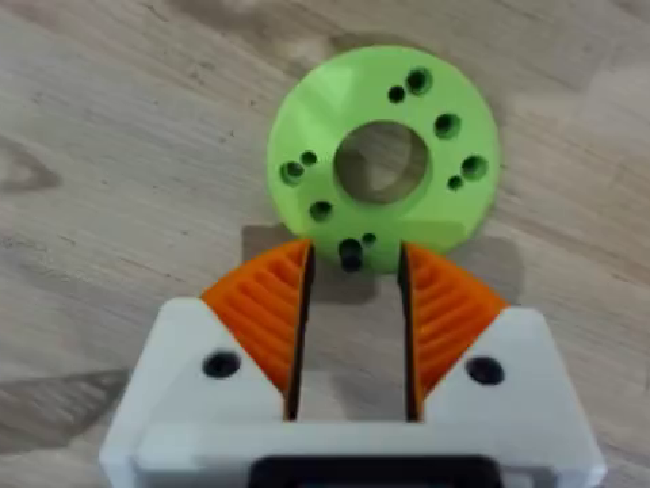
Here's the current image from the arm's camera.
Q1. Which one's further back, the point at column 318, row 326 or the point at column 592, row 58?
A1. point at column 318, row 326

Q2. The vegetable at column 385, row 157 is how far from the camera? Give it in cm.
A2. 21.2

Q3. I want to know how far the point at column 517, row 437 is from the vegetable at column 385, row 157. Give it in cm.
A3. 13.1

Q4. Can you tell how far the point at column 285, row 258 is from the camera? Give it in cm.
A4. 18.4

